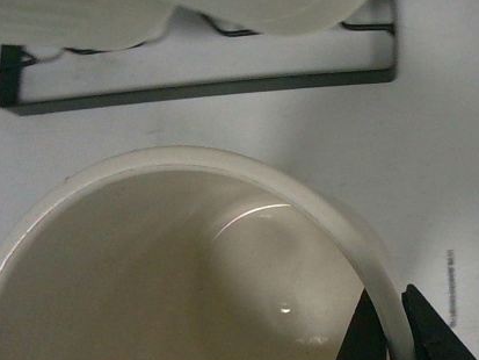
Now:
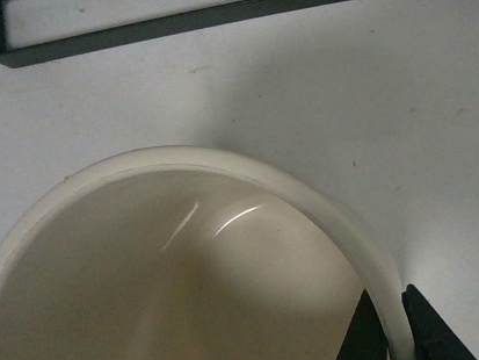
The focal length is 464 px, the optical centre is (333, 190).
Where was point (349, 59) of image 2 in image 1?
[267, 136]
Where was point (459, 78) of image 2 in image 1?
[347, 159]
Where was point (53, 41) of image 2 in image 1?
[51, 100]
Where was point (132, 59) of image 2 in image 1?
[108, 119]
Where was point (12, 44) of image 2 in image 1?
[22, 98]
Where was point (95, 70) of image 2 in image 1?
[80, 124]
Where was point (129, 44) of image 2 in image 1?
[107, 107]
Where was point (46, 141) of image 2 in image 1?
[35, 174]
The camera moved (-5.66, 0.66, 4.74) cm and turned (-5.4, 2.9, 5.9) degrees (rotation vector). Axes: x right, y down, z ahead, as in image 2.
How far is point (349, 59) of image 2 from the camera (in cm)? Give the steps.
Match in image 1: (267, 136)
Lens distortion: small
Without the rotation = (267, 136) rotated by (5.4, -2.9, -5.9) degrees = (234, 99)
Shift in x = 234 - 349 = -115 px
Pixels from centre = 234 - 333 = -99 px
Depth = (focal length · move right - pixels from centre · move ahead) / shift = (464 · (-5.66) - (-99) · 4.74) / (-115) = (-2626.24 - (-469.26)) / (-115) = -2156.98 / (-115) = 18.8 cm
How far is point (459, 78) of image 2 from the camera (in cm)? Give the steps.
Match in image 1: (347, 159)
Lens distortion: small
Without the rotation = (347, 159) rotated by (5.4, -2.9, -5.9) degrees = (318, 115)
Shift in x = 318 - 459 = -141 px
Pixels from centre = 318 - 333 = -15 px
Depth = (focal length · move right - pixels from centre · move ahead) / shift = (464 · (-5.66) - (-15) · 4.74) / (-141) = (-2626.24 - (-71.1)) / (-141) = -2555.14 / (-141) = 18.1 cm
